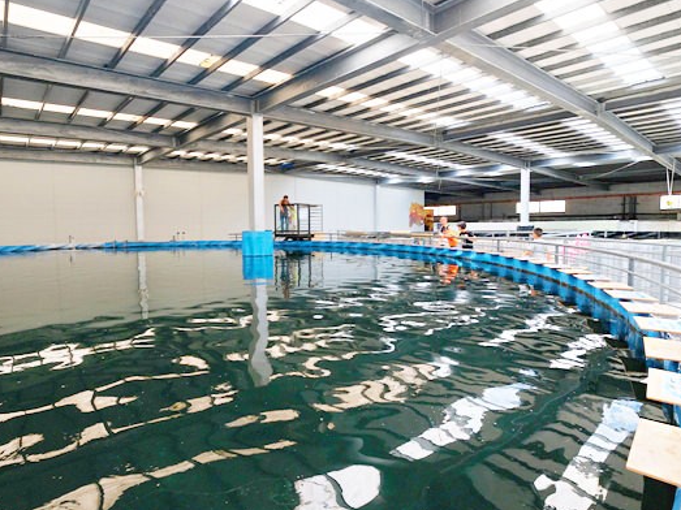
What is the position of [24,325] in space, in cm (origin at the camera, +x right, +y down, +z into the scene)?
(-444, 99, 545)

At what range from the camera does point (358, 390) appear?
344cm

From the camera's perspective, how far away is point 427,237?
66.0 ft

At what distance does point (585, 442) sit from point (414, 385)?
4.08 feet

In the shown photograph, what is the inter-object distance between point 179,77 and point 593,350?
11.6 meters

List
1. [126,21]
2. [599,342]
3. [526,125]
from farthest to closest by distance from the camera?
[526,125] > [126,21] > [599,342]

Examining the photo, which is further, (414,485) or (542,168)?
(542,168)

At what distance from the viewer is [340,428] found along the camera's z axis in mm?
2805

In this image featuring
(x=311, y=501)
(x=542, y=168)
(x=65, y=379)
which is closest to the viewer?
(x=311, y=501)

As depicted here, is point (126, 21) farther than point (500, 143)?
No

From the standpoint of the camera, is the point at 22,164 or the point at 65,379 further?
the point at 22,164

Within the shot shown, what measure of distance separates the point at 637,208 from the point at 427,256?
24.7 meters

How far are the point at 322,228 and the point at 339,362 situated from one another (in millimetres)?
25654

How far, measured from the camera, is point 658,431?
1.89m

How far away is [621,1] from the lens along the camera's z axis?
25.8 ft

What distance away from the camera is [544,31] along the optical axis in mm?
9002

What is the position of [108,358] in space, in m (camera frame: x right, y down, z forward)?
(-2.44, 1.08, 4.14)

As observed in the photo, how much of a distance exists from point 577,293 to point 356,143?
1454cm

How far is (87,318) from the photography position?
5.90m

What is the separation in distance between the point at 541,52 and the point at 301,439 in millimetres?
10671

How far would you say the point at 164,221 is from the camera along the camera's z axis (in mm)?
23668

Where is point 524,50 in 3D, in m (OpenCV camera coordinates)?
(4.24, -4.79, 9.87)

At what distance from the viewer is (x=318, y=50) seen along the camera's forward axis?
9882 millimetres
